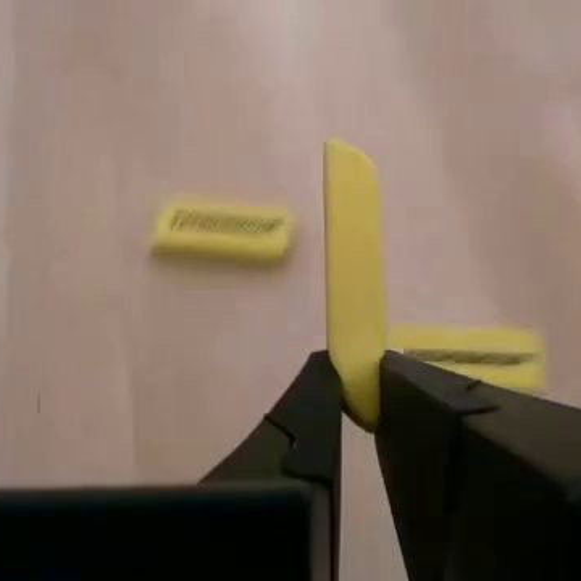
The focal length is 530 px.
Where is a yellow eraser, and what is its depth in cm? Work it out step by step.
Pixel: (218, 231)
Opposite edges: (155, 225), (292, 237)
Size in the image = √((292 - 155)² + (237 - 225)²) = 138 px
Physical size ≈ 5.3 cm
Depth = focal length · physical size / size in the image = 530 · 5.3 / 138 = 20.4 cm
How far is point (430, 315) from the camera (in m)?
0.192
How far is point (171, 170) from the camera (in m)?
0.225
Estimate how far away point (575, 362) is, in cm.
18.2
